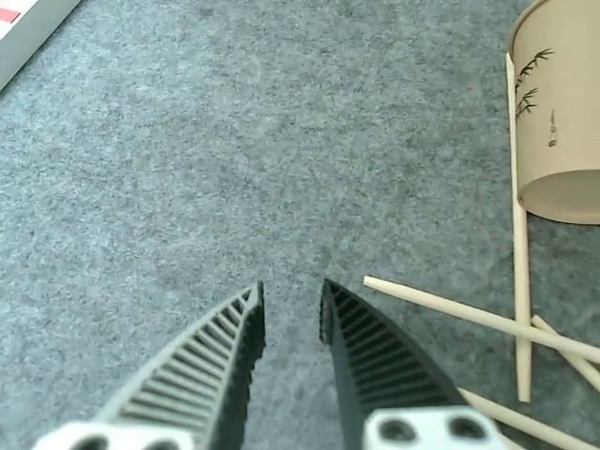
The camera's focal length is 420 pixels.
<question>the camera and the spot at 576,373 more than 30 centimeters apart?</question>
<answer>no</answer>
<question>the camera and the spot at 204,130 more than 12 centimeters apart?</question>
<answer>yes</answer>
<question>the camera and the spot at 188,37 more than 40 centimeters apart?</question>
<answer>no</answer>
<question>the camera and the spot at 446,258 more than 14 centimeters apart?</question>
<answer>yes</answer>
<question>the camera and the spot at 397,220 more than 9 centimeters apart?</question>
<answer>yes</answer>
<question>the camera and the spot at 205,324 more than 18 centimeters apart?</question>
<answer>no</answer>
